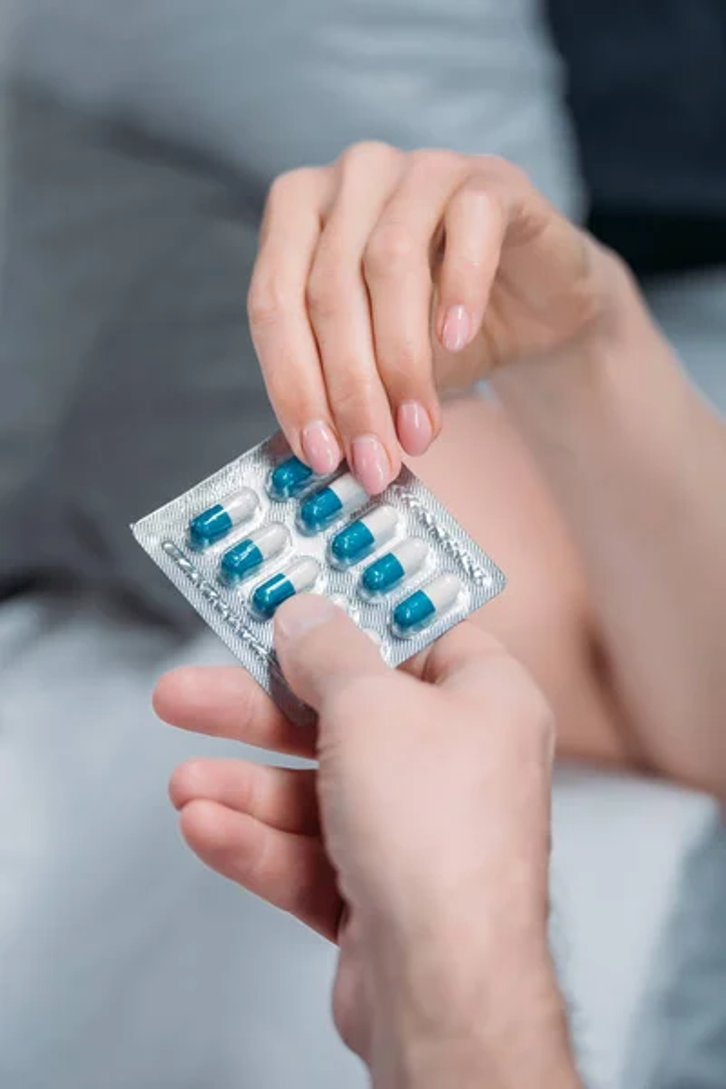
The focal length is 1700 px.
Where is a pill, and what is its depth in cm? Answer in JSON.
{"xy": [222, 518], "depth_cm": 41.2}
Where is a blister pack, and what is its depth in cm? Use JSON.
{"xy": [320, 554], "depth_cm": 41.7}
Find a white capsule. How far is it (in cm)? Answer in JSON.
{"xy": [331, 503], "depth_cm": 41.2}
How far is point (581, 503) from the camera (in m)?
0.540
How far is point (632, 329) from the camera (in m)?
0.519
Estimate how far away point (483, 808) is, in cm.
35.6
